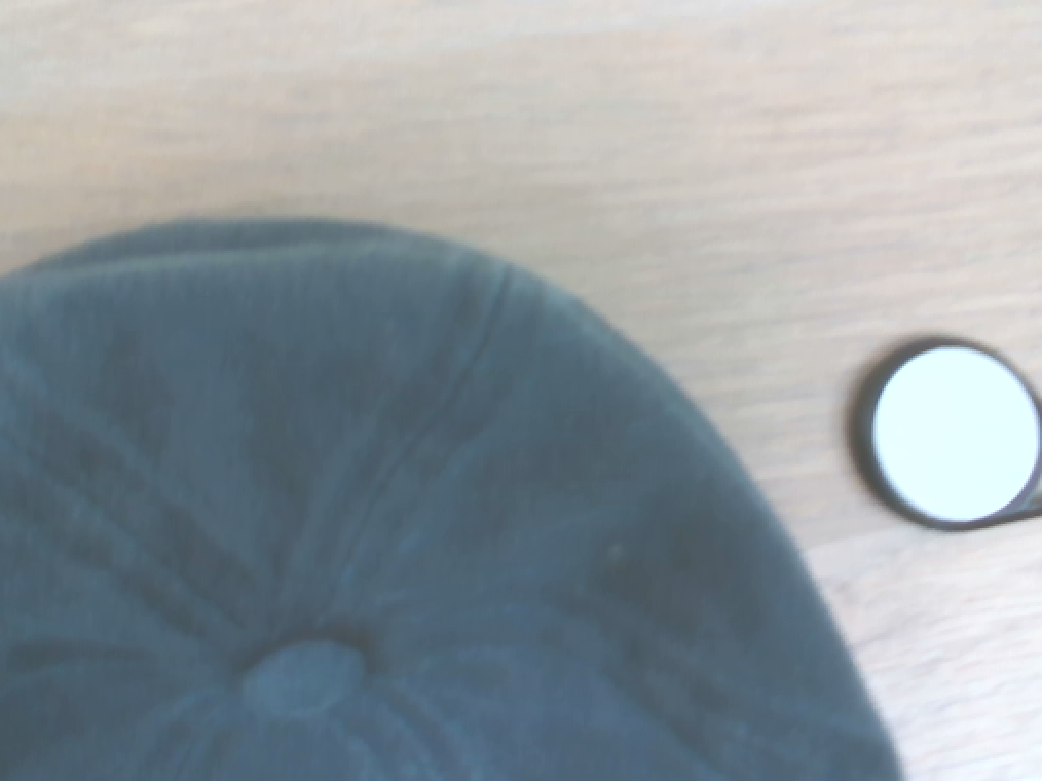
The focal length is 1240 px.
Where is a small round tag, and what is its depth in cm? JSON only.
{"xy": [956, 434], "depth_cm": 21.5}
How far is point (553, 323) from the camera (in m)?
0.159
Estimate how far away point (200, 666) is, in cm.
15.1
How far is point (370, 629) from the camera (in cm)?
15.6
